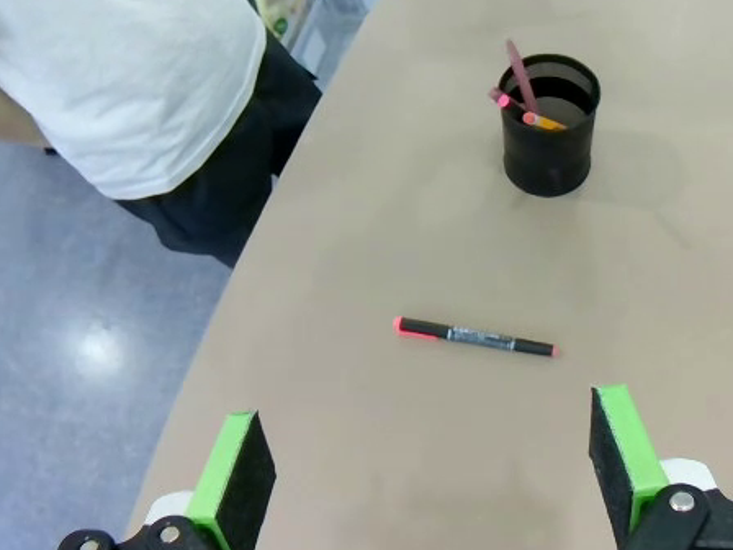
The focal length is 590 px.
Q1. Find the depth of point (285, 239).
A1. 56.6 centimeters

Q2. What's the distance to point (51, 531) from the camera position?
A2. 154.8 centimeters

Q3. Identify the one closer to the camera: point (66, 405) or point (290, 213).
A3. Point (290, 213)

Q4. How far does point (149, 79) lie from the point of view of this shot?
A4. 66.7 centimeters

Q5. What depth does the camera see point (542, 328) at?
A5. 47.0 centimeters

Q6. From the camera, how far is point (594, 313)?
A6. 46.4 centimeters

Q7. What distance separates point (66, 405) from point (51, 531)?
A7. 40.7 centimeters

